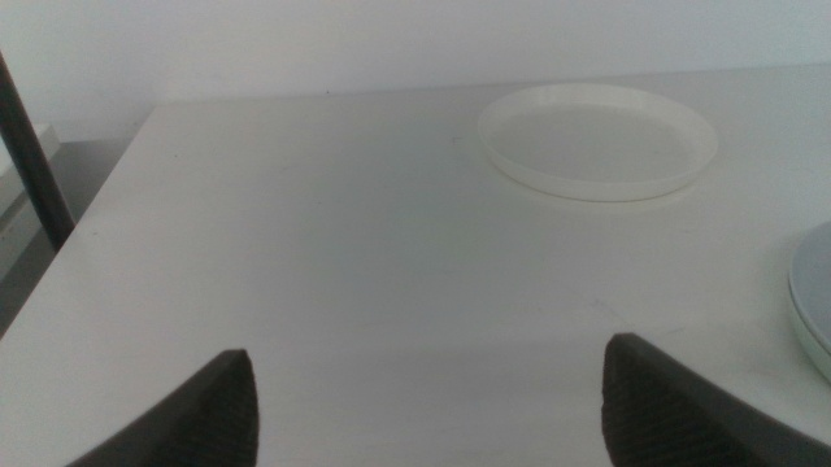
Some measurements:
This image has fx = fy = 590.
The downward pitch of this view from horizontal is 35°.
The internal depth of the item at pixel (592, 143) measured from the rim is 13 mm.
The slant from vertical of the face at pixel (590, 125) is 89°.
